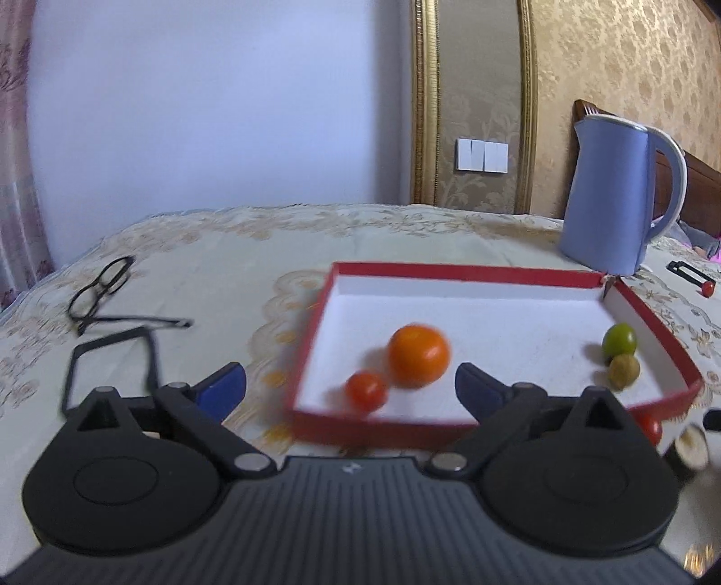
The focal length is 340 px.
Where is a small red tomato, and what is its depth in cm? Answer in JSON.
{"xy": [366, 390], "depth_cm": 19.0}
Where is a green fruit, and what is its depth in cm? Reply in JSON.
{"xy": [620, 340], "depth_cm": 21.0}
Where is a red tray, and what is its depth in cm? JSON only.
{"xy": [473, 269], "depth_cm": 31.6}
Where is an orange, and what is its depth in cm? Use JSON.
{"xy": [418, 355], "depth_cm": 20.7}
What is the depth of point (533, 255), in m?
0.440
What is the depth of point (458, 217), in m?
0.605
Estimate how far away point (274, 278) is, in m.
0.375
